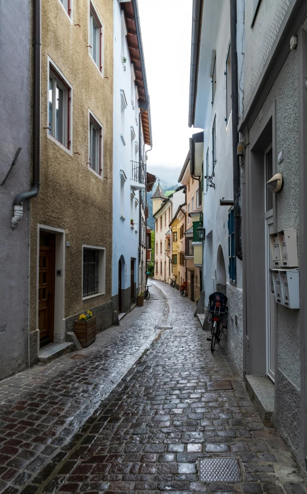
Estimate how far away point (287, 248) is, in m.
3.070
